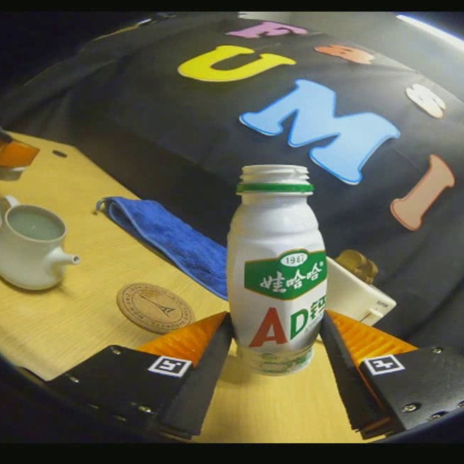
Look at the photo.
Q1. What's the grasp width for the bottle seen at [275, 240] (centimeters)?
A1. My estimate is 5.4 cm.

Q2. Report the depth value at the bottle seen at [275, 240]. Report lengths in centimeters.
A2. Around 10.0 cm.

